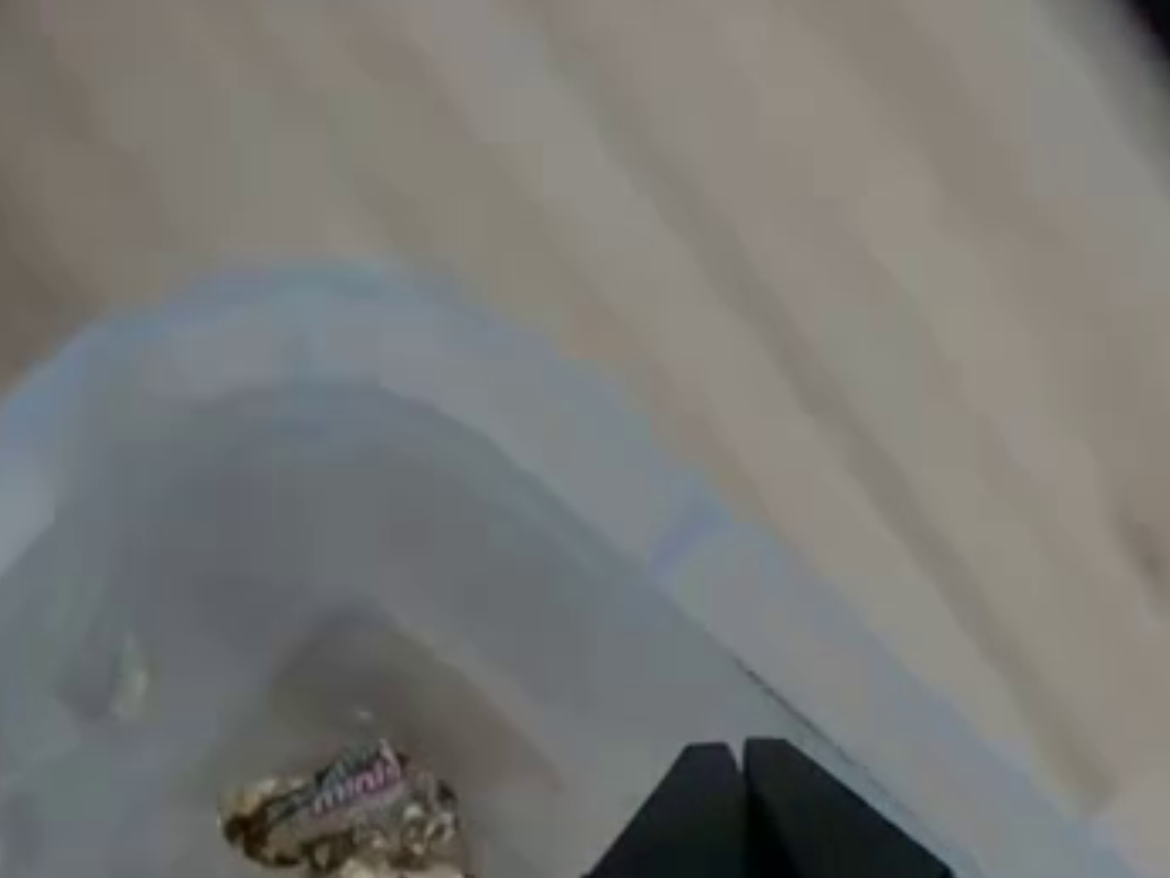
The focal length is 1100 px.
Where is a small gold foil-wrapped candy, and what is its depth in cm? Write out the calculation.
Position in the image: (367, 805)
Edge pixels: (224, 813), (451, 798)
Size in the image = √((451 − 224)² + (813 − 798)²) = 227 px
True size ≈ 4.8 cm
Depth = focal length × true size / size in the image = 1100 × 4.8 / 227 = 23.3 cm
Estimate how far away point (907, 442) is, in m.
0.265
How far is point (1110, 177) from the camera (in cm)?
27.7
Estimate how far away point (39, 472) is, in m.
0.226
